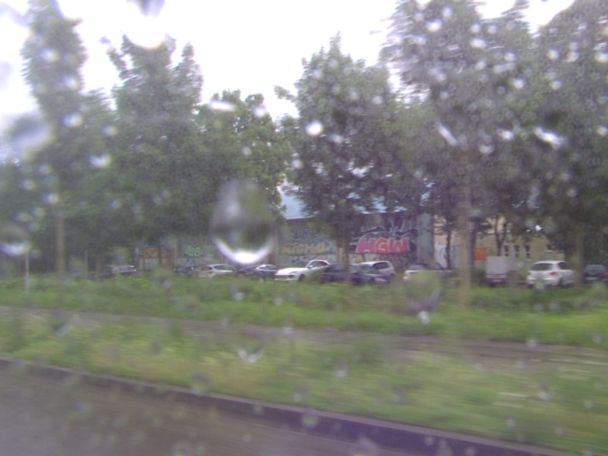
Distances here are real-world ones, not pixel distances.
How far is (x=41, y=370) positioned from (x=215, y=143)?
34.1ft

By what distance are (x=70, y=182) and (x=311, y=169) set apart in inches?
484

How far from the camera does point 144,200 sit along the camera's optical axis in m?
18.5

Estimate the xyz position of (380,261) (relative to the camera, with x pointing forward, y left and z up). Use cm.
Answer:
(3727, -492, -204)

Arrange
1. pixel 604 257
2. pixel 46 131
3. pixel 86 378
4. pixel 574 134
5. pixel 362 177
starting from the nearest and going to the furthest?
pixel 86 378 → pixel 46 131 → pixel 574 134 → pixel 362 177 → pixel 604 257

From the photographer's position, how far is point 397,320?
1266 cm

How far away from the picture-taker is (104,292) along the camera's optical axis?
22.9 meters

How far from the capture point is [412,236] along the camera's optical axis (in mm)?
43999

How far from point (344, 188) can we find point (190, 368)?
51.3 feet

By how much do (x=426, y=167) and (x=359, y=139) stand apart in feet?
34.6

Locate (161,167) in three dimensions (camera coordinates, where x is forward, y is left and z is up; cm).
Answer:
(1720, 381, 157)

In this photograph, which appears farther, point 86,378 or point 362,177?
point 362,177

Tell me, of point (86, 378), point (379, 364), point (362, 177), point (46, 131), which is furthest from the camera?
point (362, 177)

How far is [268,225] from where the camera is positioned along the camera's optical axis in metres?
45.2

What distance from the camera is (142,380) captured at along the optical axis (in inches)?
303

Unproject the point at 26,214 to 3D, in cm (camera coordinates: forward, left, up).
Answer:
(2609, 1098, 47)

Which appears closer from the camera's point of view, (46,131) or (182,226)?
(46,131)

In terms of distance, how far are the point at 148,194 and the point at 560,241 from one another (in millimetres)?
23660

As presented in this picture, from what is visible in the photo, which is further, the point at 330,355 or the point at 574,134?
the point at 574,134

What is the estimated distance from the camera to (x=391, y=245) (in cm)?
4538

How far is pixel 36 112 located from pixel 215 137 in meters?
7.27

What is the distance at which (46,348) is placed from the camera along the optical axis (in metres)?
9.85

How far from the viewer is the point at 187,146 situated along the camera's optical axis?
17616 mm
